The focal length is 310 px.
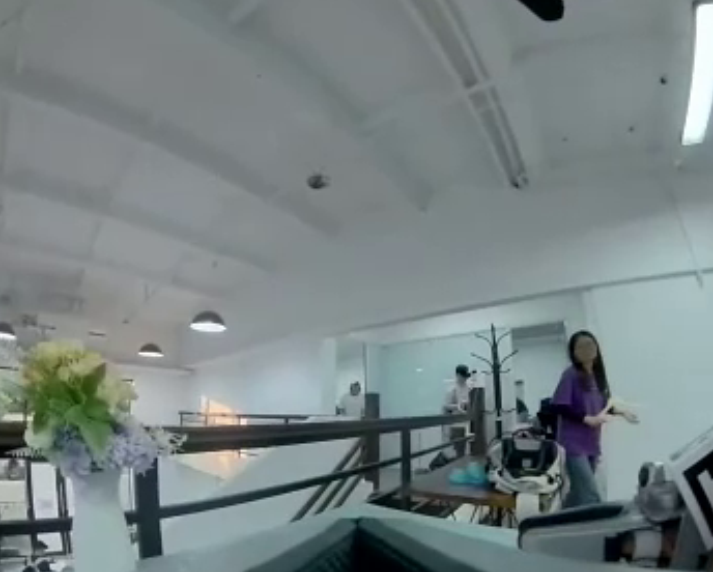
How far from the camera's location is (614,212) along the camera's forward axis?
8.821 ft

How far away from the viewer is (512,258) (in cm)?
320.0

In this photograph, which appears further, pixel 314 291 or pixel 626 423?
pixel 314 291

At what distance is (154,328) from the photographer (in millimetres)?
5687

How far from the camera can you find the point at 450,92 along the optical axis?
261.9cm

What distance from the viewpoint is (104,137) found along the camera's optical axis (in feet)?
8.916

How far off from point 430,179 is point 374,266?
1.286 m

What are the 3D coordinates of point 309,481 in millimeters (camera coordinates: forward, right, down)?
(1096, -194, 790)

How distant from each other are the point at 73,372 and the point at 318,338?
14.312 ft

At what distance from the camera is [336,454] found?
10.488 ft

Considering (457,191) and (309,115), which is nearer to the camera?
(309,115)

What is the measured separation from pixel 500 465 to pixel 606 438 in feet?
6.829

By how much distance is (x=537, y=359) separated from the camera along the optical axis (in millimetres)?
4276

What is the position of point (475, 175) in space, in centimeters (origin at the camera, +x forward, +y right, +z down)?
(358.8, 136.1, -132.7)

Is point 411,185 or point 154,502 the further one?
point 411,185

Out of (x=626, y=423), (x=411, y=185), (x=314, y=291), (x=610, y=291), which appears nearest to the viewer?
(x=626, y=423)

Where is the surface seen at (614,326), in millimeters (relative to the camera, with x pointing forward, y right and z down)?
(2472, 2427, 251)

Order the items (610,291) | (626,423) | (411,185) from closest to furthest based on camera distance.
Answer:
(626,423) → (610,291) → (411,185)

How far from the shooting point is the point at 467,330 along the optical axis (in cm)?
462.0

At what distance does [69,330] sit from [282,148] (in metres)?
4.886

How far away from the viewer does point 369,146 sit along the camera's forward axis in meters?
3.178

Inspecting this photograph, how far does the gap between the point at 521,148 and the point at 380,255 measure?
208.6 cm

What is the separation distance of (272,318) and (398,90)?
3707 mm
